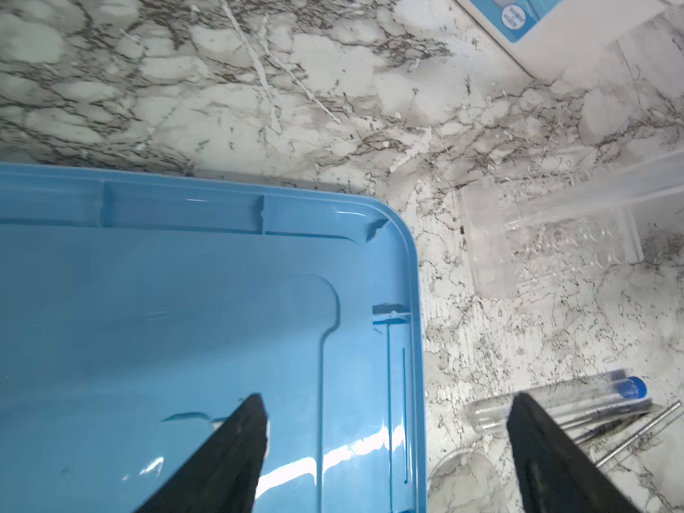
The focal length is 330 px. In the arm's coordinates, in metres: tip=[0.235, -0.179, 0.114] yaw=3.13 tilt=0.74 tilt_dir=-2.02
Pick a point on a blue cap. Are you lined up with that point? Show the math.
Blue cap: pixel (630, 386)
Going straight down, the gripper lands at: (317, 355)
Gap right in the picture: about 0.263 m
Gap up in the picture: about -0.040 m
Picture right, in the arm's axes = (cos(yaw), sin(yaw)) = (cos(3.13), sin(3.13)) = (-1.000, 0.012)
Picture up, in the arm's axes = (-sin(yaw), cos(yaw)) = (-0.012, -1.000)
Move = gap right * picture right + gap up * picture up = 0.263 * (-1.000, 0.012) + (-0.040) * (-0.012, -1.000) = (-0.263, 0.043) m
New position = tip + move = (0.235, -0.179) + (-0.263, 0.043) = (-0.028, -0.136) m
Distance to move = sqrt((-0.263)^2 + 0.043^2) = 0.266 m
Lined up (within 0.02 m)? 0.266 >= 0.02, so no
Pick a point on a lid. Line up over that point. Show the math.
Lid: pixel (108, 300)
Going straight down, the gripper lands at: (317, 355)
Gap right in the picture: about -0.100 m
Gap up in the picture: about 0.031 m
Picture right, in the arm's axes = (cos(yaw), sin(yaw)) = (cos(3.13), sin(3.13)) = (-1.000, 0.012)
Picture up, in the arm's axes = (-sin(yaw), cos(yaw)) = (-0.012, -1.000)
Move = gap right * picture right + gap up * picture up = -0.100 * (-1.000, 0.012) + 0.031 * (-0.012, -1.000) = (0.100, -0.032) m
New position = tip + move = (0.235, -0.179) + (0.100, -0.032) = (0.335, -0.211) m
Distance to move = sqrt(0.100^2 + (-0.032)^2) = 0.105 m
Lined up before moving (within 0.02 m)? 0.105 >= 0.02, so no
